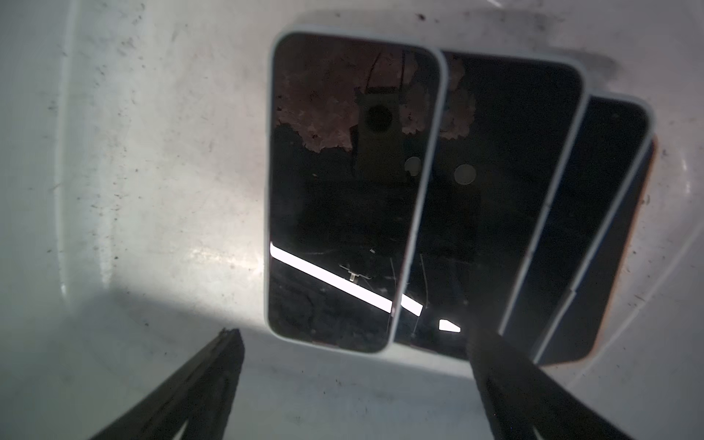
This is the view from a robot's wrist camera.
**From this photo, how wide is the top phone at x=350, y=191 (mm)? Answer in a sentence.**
The top phone at x=350, y=191 is roughly 74 millimeters across.

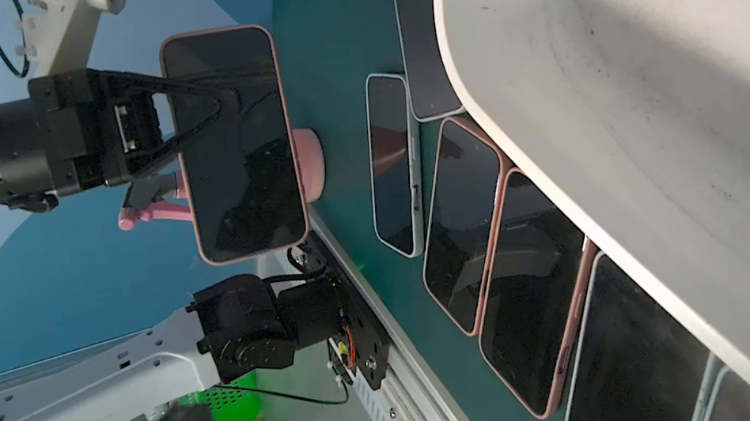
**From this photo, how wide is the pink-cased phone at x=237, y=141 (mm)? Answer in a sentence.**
The pink-cased phone at x=237, y=141 is roughly 68 millimeters across.

